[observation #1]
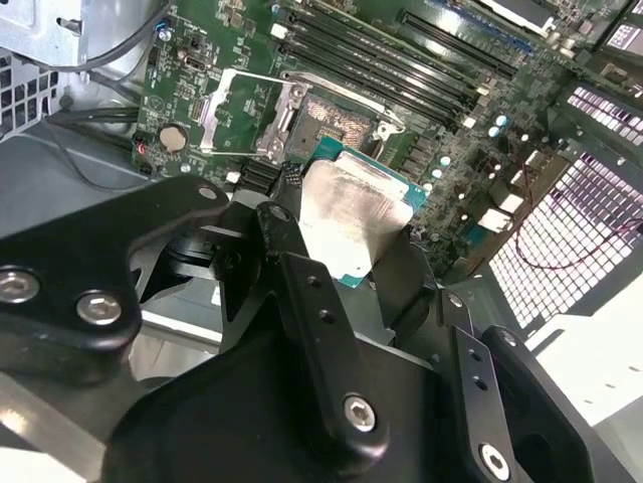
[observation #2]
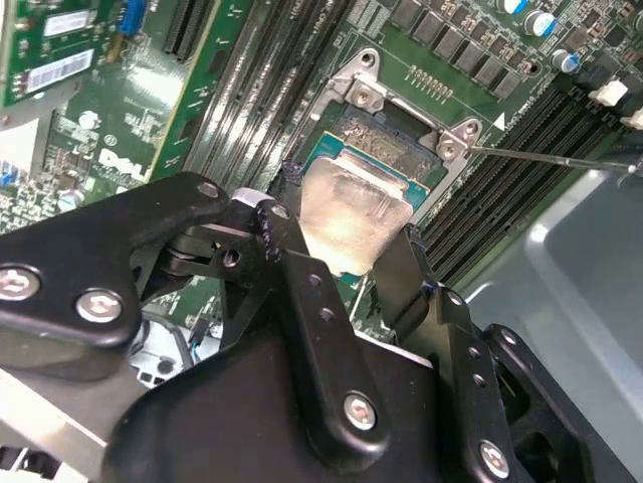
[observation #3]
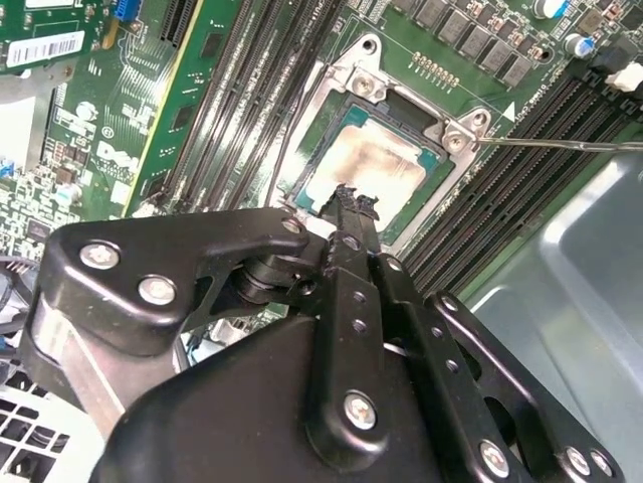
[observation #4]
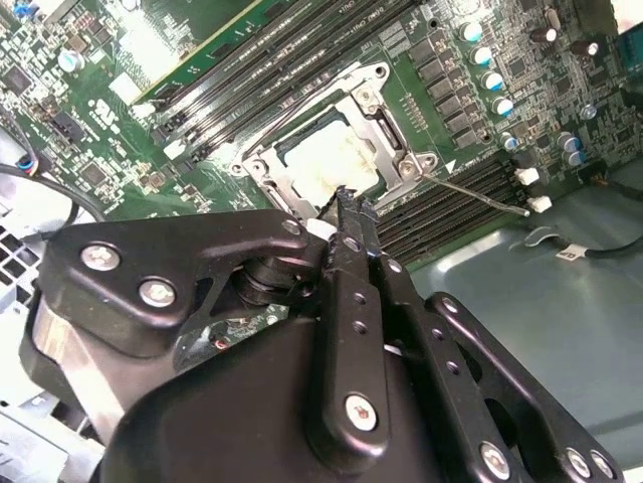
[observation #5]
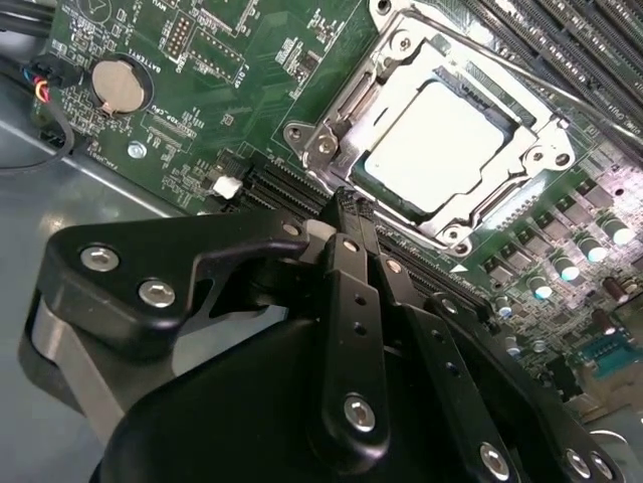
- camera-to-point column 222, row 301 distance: 10 cm
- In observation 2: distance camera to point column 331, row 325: 8 cm
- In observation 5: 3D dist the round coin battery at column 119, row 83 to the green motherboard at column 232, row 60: 4 cm
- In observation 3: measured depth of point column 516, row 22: 15 cm
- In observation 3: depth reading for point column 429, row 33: 15 cm
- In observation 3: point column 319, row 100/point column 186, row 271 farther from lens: Point column 319, row 100
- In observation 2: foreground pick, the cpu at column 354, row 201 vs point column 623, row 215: The cpu at column 354, row 201
